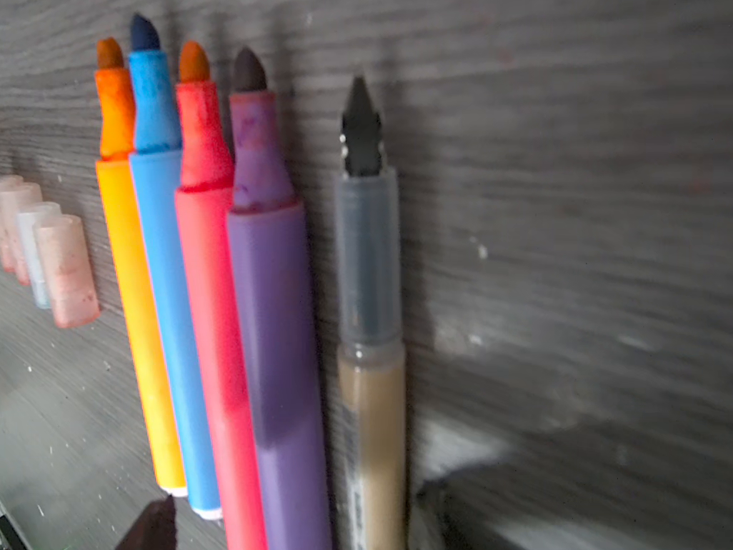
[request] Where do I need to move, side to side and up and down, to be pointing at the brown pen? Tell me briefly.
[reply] Go 13 mm to the right and 28 mm up.
